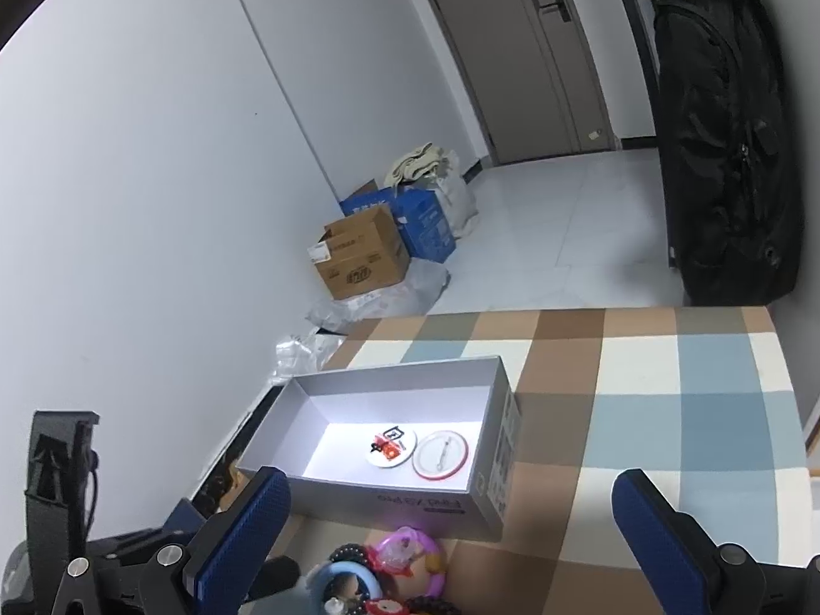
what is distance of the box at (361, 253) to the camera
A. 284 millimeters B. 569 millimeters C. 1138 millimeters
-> C
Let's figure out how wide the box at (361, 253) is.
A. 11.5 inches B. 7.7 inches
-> A
